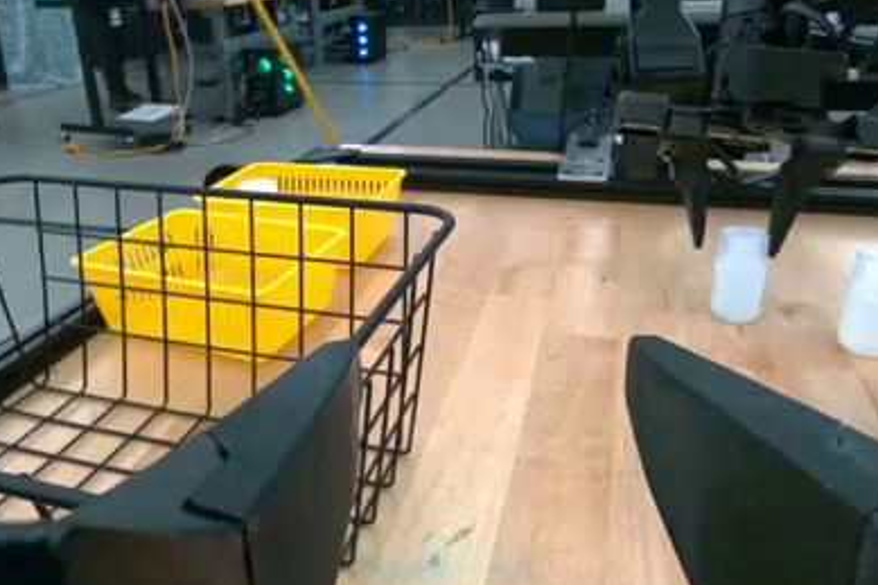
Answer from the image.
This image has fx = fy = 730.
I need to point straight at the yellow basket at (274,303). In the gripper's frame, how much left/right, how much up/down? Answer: The sideways and vertical offset from the gripper's axis to the yellow basket at (274,303) is 10.9 centimeters left and 14.6 centimeters down.
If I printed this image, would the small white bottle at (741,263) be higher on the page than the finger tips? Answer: Yes.
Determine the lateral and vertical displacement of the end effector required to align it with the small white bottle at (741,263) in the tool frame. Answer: The gripper should go 20.2 centimeters right and 13.4 centimeters down.
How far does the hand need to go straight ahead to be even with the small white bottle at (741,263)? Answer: That'd be 36.5 centimeters.
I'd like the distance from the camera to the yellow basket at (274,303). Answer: 46.6 centimeters or so.
